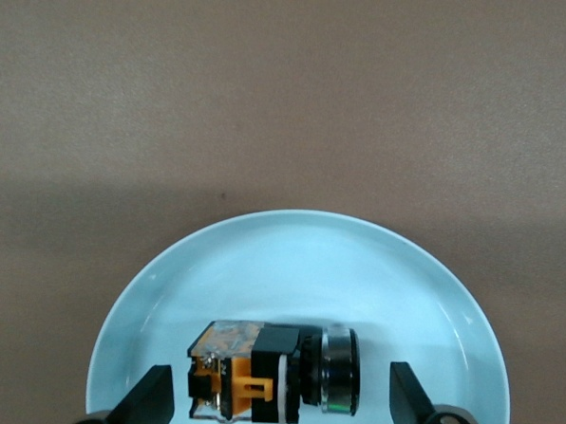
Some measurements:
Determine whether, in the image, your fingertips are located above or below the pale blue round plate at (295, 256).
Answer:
below
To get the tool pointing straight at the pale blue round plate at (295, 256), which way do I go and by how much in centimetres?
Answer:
0.5cm to the right and 5.0cm up
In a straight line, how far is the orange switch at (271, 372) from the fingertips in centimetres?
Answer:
2.7cm
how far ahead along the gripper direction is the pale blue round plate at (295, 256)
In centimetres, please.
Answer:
0.8cm
